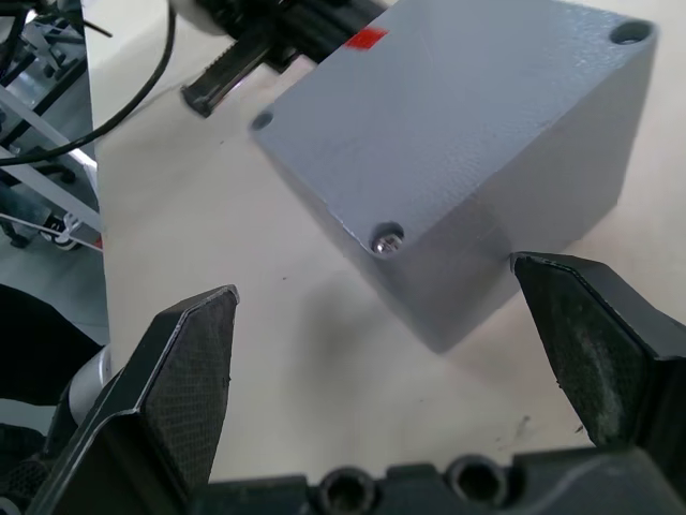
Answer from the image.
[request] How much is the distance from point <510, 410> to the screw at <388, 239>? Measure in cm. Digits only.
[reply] 6.2
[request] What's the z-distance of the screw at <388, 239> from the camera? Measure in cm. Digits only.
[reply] 8.0
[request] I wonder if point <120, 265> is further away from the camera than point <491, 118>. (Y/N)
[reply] Y
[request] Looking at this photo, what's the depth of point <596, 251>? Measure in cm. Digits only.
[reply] 12.2
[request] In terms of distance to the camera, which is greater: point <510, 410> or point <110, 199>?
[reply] point <110, 199>
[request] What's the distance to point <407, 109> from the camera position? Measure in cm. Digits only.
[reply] 9.4
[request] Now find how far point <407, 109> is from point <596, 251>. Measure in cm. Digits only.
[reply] 7.2
